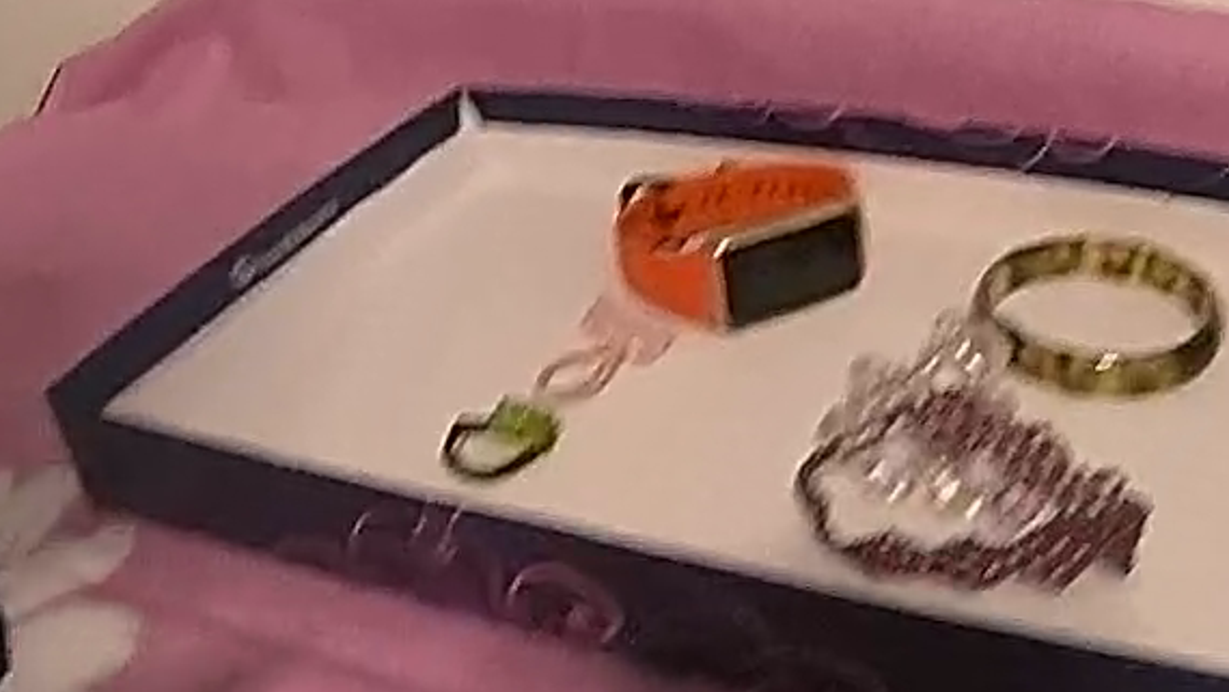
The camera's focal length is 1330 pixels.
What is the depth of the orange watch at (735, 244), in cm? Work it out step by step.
True size ~ 6.3 cm
Edges: (619, 269), (861, 219)
Size in pixels = sqrt((861 - 619)**2 + (269 - 219)**2) = 247 px
Depth = focal length * true size / size in pixels = 1330 * 6.3 / 247 = 33.9 cm
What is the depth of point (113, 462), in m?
0.29
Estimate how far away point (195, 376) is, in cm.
32.5
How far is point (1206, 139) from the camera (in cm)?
37.9
